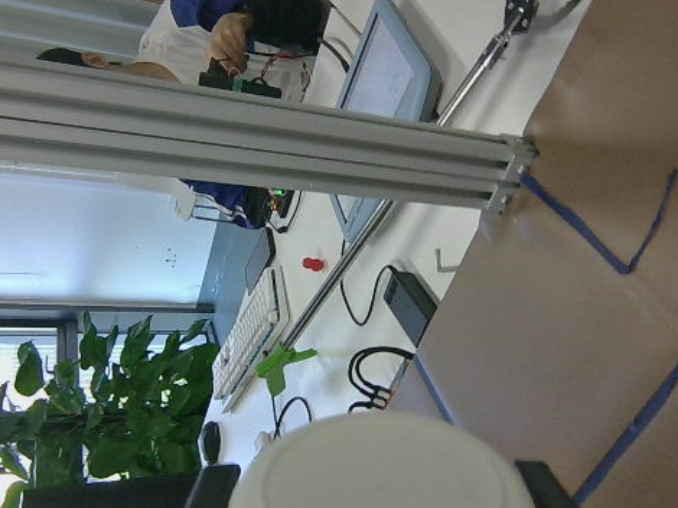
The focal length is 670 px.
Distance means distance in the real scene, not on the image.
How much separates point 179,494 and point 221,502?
3.233 feet

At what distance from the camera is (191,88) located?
0.46 metres

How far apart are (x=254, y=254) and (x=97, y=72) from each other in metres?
1.03

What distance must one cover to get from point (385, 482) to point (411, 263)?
2.534ft

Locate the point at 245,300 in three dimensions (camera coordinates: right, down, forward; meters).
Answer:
(-0.202, 0.102, 1.449)

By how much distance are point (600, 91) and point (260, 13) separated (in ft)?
3.37

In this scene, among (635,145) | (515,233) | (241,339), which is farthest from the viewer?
(241,339)

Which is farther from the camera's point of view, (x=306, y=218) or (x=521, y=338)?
(x=306, y=218)

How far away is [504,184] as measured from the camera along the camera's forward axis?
58.4cm

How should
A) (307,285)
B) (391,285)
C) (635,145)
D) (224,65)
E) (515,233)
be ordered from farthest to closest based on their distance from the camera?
(224,65) → (307,285) → (391,285) → (515,233) → (635,145)

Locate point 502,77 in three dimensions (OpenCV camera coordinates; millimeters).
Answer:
(182, -197, 751)

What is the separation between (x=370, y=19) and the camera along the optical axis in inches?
38.00

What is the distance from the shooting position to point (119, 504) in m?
1.00

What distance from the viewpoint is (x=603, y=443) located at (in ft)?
1.66

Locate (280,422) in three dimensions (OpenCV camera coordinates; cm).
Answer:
(-11.0, 31.7, 126.3)

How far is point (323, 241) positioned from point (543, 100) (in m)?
0.60

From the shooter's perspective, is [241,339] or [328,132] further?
[241,339]

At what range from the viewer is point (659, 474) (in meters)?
0.46

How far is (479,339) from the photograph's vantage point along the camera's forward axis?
0.64 metres

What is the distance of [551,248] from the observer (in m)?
0.56

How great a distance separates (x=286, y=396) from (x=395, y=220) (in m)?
0.48

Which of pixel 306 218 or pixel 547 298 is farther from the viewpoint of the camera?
pixel 306 218

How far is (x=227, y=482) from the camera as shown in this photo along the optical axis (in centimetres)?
14.3
